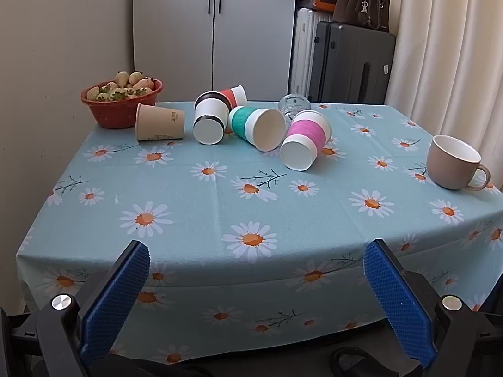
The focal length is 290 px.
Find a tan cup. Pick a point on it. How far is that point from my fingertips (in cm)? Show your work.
Where the fingertips would meet: pixel (257, 240), depth ≈ 13.1 cm
Tan cup: pixel (158, 123), depth ≈ 47.8 cm
Ahead = object depth - fingertip depth = 47.8 - 13.1 = 34.7 cm
Right of the fingertips ≈ -17.6 cm
Down from the fingertips ≈ -11.1 cm
Distance = √(ahead² + right² + down²) = √(34.7² + (-17.6)² + (-11.1)²) = 40.5 cm
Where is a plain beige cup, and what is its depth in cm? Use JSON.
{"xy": [453, 162], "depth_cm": 38.8}
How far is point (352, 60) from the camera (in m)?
1.33
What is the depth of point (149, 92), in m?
0.55
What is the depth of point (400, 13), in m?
1.25
